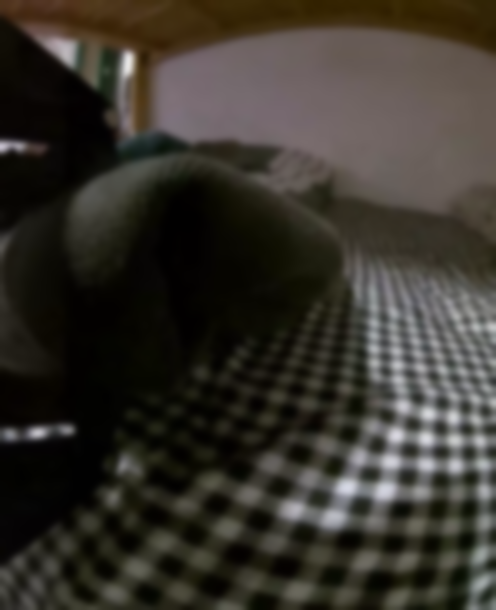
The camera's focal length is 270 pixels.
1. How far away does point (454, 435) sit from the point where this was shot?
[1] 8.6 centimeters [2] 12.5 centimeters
[1] 8.6 centimeters
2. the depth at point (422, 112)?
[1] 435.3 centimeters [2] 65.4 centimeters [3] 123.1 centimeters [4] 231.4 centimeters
[2] 65.4 centimeters
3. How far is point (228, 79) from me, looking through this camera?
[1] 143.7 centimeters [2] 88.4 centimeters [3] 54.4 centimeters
[2] 88.4 centimeters
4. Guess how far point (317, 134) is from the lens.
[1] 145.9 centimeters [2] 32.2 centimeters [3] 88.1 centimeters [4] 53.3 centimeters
[3] 88.1 centimeters
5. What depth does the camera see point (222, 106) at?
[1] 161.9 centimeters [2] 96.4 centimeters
[2] 96.4 centimeters
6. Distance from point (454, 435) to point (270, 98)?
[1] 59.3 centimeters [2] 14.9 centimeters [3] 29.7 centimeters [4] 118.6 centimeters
[4] 118.6 centimeters
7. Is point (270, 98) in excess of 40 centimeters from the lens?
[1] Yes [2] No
[1] Yes
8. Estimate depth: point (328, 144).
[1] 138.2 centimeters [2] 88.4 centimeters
[2] 88.4 centimeters
